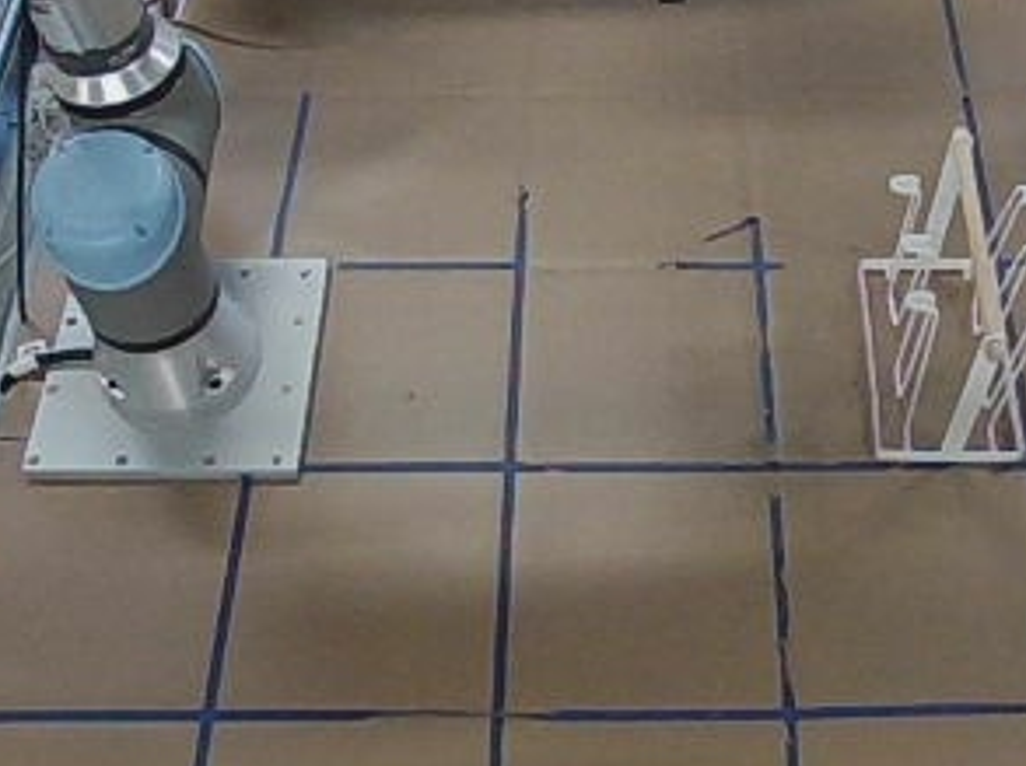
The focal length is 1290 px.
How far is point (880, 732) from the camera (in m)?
1.05
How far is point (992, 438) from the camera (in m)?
1.18
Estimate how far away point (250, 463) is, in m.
1.18
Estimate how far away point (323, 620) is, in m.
1.11
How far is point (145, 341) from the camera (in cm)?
111.4
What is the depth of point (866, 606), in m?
1.11
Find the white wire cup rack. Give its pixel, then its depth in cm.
(947, 355), 123.0 cm
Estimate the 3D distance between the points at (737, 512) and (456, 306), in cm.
35.7
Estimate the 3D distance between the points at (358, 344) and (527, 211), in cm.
23.2
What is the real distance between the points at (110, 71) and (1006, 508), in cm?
84.6
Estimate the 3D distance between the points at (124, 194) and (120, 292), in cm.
8.0
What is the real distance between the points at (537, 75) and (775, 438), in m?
0.54
